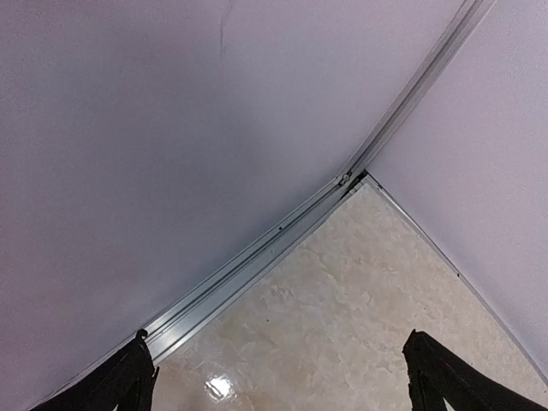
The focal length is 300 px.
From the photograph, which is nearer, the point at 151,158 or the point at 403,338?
the point at 151,158

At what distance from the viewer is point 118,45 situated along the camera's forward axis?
0.077m

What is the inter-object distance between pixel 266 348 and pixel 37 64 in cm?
31.7

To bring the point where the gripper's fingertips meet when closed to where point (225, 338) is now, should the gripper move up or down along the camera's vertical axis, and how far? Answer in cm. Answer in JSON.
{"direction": "down", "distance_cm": 8.8}

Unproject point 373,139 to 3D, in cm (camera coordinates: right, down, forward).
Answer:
(17.2, -11.6, 50.0)

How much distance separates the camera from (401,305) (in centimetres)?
40.1

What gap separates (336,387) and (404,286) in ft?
0.644

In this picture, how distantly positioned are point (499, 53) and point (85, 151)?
0.496 metres

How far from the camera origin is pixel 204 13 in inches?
3.58

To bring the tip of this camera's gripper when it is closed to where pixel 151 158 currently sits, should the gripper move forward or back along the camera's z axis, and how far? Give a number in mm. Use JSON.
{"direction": "forward", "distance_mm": 38}

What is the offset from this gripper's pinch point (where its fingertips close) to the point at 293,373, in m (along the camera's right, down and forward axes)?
(0.019, 0.132, 0.200)

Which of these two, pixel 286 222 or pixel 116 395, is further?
pixel 286 222

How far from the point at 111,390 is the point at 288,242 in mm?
338

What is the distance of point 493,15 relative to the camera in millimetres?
291

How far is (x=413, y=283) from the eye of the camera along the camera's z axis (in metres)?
0.433

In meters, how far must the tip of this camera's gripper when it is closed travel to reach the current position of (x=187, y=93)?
0.108

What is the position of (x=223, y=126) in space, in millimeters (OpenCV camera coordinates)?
(-28, -43, 158)

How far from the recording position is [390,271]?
1.416 ft

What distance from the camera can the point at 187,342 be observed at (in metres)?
0.278

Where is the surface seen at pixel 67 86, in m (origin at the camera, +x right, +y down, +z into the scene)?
(-0.063, -0.037, 0.072)

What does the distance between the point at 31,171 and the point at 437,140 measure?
0.519 m

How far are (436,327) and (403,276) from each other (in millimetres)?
100

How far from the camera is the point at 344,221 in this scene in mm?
455

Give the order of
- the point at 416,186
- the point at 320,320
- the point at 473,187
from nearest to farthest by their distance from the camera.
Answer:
the point at 320,320 < the point at 473,187 < the point at 416,186

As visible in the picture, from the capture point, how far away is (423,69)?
1.250ft

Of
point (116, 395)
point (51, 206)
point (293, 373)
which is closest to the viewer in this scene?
point (116, 395)
